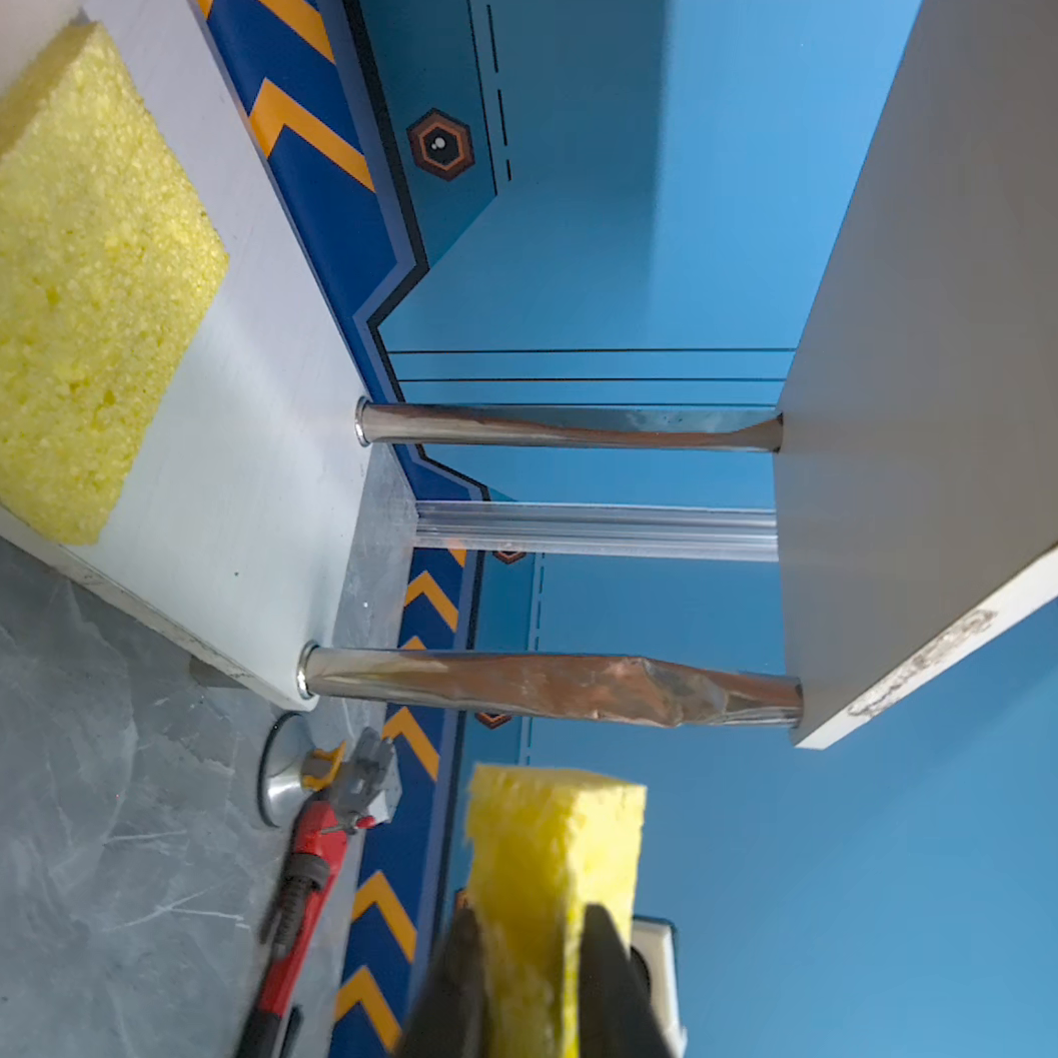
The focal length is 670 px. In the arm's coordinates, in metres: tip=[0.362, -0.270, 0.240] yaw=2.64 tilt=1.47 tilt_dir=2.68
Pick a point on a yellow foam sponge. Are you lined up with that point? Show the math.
Yellow foam sponge: at (17, 319)
Going straight down, the gripper lands: left of the picture
Error right in the picture ≈ 0.105 m
Error up in the picture ≈ 0.066 m
Picture right, in the arm's axes = (cos(yaw), sin(yaw)) = (cos(2.64), sin(2.64)) = (-0.877, 0.481)
Picture up, in the arm's axes = (-sin(yaw), cos(yaw)) = (-0.481, -0.877)
Move = error right × picture right + error up × picture up = 0.105 × (-0.877, 0.481) + 0.066 × (-0.481, -0.877) = (-0.124, -0.007) m
Target = tip + move = (0.362, -0.270) + (-0.124, -0.007) = (0.238, -0.277) m
Length of the move = √((-0.124)² + (-0.007)²) = 0.124 m
Lined up (within 0.02 m)? 0.124 ≥ 0.02, so no
